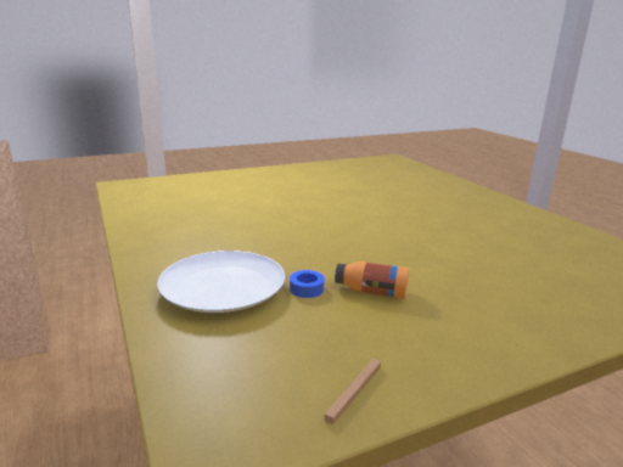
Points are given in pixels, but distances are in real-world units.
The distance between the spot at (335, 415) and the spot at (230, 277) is 32 centimetres.
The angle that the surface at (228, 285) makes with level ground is 0°.
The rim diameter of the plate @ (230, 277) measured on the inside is 18 centimetres.
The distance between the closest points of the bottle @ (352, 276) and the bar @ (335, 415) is 15 centimetres.
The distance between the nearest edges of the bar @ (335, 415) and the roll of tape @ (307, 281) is 16 centimetres.
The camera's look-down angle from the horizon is 23°.
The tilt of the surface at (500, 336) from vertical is 90°.
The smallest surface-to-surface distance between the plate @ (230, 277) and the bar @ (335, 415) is 17 centimetres.
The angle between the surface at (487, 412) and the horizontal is 89°.
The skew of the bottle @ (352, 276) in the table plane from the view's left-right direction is 16°.
